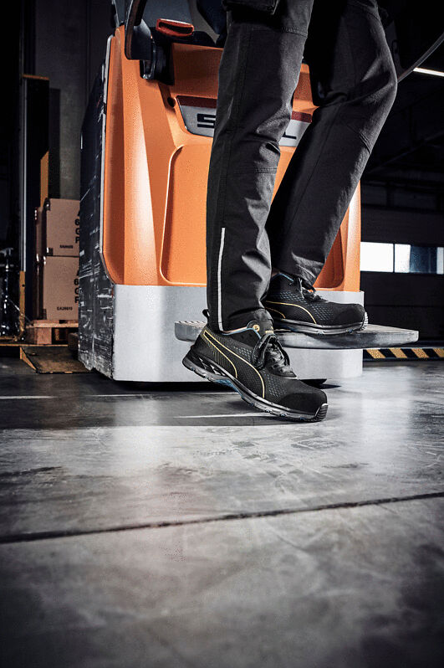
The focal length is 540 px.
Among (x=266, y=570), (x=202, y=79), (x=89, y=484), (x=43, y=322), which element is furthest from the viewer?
(x=43, y=322)

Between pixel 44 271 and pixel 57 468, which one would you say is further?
pixel 44 271

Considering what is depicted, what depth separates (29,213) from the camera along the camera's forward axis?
23.7 feet

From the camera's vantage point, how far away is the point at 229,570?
0.60 m

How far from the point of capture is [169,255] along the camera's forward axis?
214 centimetres

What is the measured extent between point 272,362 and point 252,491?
65 centimetres

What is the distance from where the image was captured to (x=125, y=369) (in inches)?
82.8

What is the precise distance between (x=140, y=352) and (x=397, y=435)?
1.09 meters

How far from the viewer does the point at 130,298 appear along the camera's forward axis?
6.81ft

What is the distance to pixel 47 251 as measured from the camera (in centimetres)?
546

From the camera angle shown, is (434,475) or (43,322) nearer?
(434,475)

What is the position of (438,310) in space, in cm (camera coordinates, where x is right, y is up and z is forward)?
(745, 79, 1866)

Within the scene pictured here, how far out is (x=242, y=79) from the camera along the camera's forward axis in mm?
1431

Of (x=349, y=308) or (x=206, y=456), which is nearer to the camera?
(x=206, y=456)

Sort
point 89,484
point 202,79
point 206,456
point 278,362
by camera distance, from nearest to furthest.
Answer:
point 89,484 < point 206,456 < point 278,362 < point 202,79

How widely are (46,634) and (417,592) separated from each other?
0.36 metres

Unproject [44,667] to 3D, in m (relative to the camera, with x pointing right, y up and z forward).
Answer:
(-0.14, -0.27, 0.44)

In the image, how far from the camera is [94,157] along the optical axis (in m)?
2.56

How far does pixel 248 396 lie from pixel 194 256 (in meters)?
0.85

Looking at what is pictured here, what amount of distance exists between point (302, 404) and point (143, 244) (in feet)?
3.23

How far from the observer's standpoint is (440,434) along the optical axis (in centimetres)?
135

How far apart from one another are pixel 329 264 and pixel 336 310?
81 centimetres

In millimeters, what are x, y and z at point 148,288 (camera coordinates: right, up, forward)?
(-282, 175, 2082)
